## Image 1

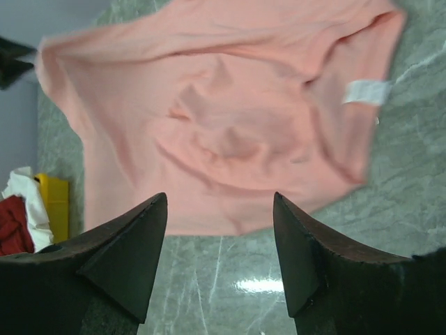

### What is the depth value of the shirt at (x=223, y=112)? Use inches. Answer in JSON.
{"result_in": 14.3}

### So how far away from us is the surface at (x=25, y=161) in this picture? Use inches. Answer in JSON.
{"result_in": 31.3}

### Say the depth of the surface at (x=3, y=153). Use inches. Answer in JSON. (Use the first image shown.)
{"result_in": 29.9}

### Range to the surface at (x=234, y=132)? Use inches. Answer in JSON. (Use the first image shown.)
{"result_in": 13.5}

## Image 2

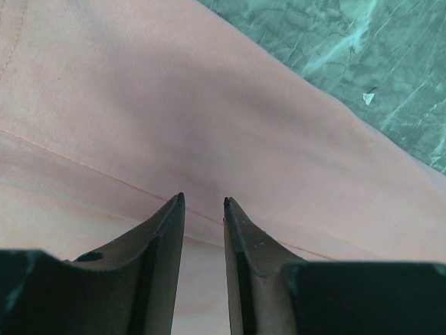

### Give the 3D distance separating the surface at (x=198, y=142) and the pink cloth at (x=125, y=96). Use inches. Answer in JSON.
{"result_in": 1.8}

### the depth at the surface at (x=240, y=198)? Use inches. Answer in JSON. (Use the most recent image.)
{"result_in": 7.5}

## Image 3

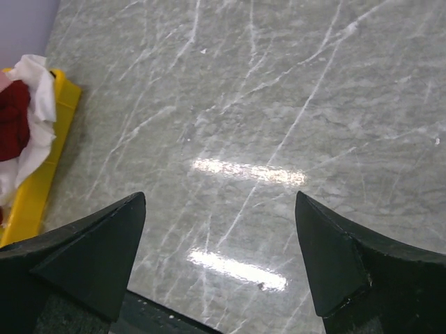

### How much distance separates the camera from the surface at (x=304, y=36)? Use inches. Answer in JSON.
{"result_in": 15.6}

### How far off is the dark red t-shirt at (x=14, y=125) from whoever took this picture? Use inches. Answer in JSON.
{"result_in": 21.0}

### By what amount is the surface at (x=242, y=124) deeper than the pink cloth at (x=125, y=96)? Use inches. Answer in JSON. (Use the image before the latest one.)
{"result_in": 1.0}

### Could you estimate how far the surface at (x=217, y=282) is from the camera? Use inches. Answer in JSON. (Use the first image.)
{"result_in": 14.1}

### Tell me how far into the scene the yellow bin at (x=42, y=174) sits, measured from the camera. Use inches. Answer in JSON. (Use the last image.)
{"result_in": 21.6}

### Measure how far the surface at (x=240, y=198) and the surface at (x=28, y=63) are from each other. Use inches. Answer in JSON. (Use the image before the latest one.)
{"result_in": 5.2}

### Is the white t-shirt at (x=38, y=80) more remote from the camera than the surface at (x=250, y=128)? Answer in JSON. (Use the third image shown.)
{"result": true}

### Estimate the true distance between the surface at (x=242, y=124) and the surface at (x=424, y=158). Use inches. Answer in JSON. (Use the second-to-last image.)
{"result_in": 6.6}

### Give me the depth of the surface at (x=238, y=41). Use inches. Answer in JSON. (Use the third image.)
{"result_in": 17.5}

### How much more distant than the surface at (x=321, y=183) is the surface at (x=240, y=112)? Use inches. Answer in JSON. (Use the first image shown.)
{"result_in": 2.4}

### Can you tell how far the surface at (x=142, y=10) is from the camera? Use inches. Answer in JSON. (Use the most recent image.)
{"result_in": 22.4}

